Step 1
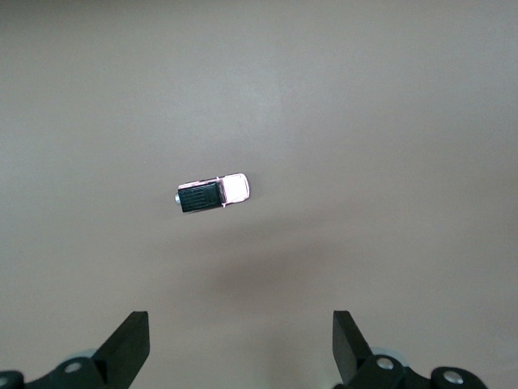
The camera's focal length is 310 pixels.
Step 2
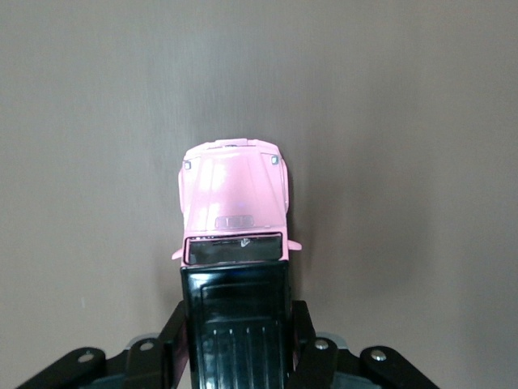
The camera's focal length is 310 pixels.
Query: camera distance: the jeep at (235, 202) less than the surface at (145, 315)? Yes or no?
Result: Yes
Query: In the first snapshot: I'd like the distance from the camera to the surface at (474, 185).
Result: It's about 60.1 centimetres away.
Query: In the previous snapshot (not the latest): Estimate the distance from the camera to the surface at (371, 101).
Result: About 57.5 centimetres from the camera.
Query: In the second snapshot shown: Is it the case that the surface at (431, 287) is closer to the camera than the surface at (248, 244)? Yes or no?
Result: No
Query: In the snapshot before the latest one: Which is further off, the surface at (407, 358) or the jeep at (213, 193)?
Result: The surface at (407, 358) lies farther out.
